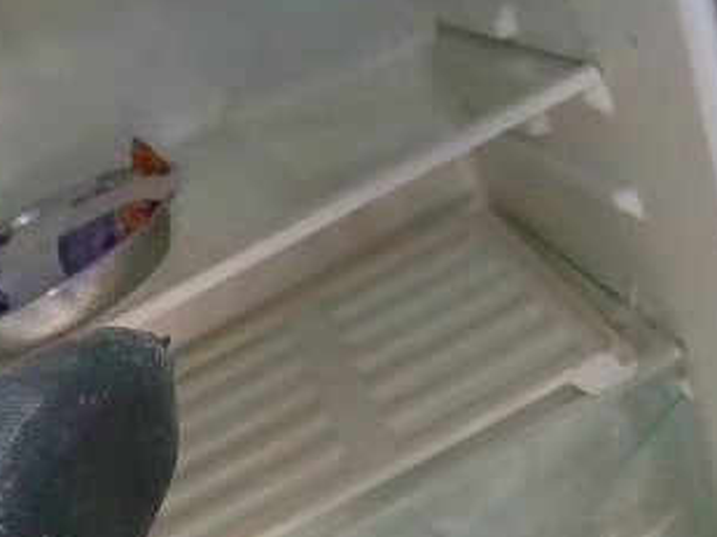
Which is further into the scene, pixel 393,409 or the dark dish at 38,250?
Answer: Pixel 393,409
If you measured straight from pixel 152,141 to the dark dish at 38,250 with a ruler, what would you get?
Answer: Approximately 21.4 cm
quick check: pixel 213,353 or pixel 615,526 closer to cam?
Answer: Pixel 615,526
